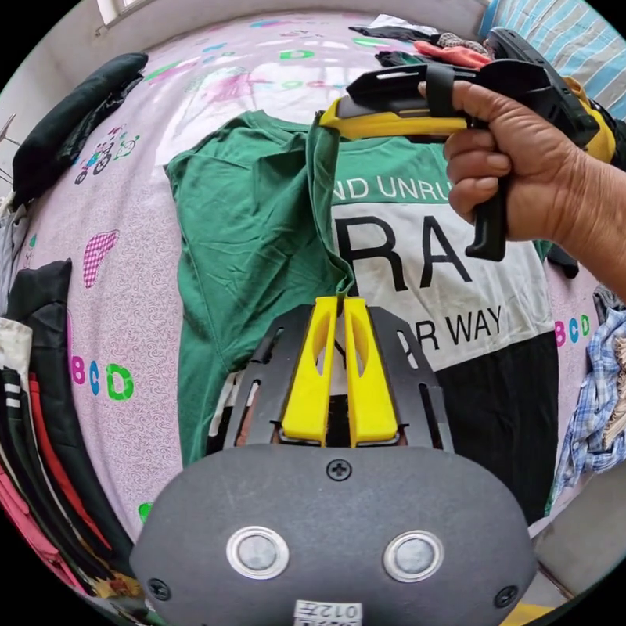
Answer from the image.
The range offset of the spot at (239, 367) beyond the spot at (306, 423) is 12 centimeters.
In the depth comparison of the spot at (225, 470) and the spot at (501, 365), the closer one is the spot at (225, 470).
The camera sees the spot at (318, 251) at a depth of 20 centimeters.
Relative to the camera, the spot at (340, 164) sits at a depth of 22 centimeters.
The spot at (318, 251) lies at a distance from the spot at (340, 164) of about 12 centimeters.
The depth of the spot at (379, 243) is 21 centimeters.
